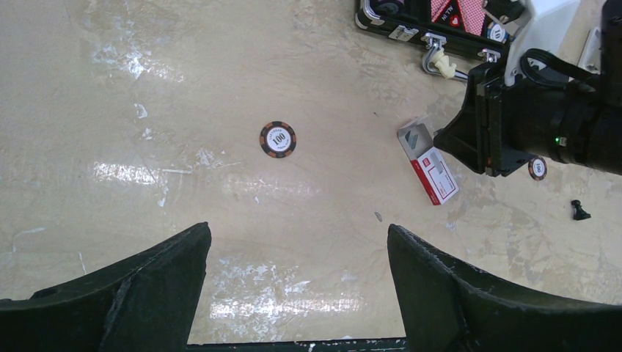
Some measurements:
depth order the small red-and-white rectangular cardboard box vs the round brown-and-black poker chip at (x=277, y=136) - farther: small red-and-white rectangular cardboard box
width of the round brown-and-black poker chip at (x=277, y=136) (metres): 0.039
